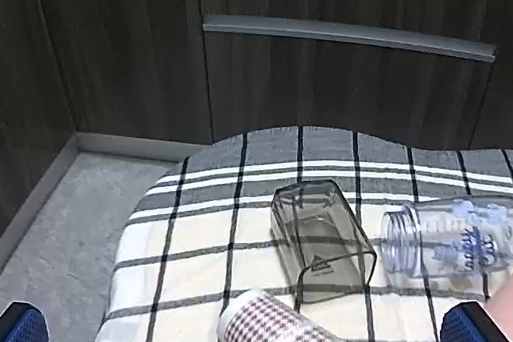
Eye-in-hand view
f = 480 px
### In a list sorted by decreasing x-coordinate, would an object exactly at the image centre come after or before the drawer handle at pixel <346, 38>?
after

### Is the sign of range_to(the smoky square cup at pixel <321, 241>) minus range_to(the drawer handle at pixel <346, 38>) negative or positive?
negative

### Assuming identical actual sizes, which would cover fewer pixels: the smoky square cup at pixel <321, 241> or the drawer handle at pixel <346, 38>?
the drawer handle

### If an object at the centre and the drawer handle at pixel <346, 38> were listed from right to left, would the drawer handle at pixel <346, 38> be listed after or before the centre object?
before

